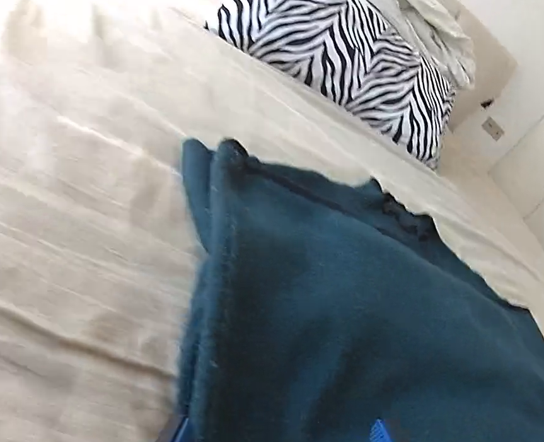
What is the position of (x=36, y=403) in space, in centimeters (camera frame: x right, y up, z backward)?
(-8.5, -5.9, -10.8)

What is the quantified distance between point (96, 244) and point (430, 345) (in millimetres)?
225

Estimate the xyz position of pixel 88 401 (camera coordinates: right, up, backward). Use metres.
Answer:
(-0.069, -0.063, -0.120)

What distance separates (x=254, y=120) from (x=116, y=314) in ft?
0.973

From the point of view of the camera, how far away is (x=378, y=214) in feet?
1.280

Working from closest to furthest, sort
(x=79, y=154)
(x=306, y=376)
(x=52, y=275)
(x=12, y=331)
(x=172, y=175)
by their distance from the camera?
(x=12, y=331), (x=52, y=275), (x=306, y=376), (x=79, y=154), (x=172, y=175)

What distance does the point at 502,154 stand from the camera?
7.560ft

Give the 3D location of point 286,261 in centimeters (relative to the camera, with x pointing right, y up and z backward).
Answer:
(0.9, -2.5, -23.6)

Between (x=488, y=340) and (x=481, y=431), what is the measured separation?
10.4cm

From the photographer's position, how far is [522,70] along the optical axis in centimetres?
190.2

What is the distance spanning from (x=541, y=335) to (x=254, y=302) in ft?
1.572

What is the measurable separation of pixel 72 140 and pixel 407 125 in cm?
74.5

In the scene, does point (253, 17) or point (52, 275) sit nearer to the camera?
point (52, 275)

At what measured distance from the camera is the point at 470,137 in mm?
2223

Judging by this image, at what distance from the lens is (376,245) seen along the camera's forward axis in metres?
0.308

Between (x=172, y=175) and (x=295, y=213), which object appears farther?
(x=295, y=213)

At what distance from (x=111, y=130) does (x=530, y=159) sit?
8.491 feet

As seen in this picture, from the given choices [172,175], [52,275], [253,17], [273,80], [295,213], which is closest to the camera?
[52,275]

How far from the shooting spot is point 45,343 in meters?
0.127

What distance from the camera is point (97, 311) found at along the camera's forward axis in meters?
0.151

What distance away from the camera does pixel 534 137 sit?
6.941 feet

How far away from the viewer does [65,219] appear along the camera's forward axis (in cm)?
17.6
